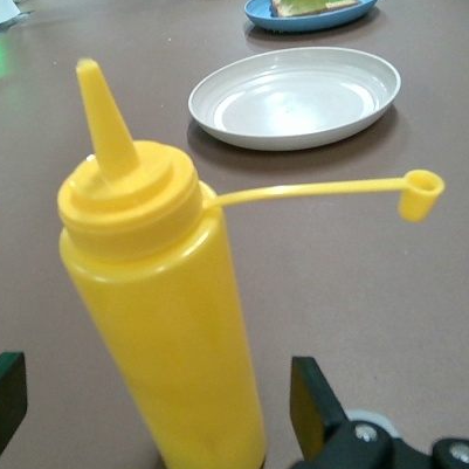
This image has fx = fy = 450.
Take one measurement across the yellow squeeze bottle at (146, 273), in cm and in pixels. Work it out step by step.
True size ≈ 4.3 cm
Endpoints: (76, 287), (230, 257)
Apparent size = √((230 - 76)² + (287 - 257)²) = 157 px
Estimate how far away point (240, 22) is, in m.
0.721
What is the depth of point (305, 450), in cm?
12.7
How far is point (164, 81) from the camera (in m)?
0.583
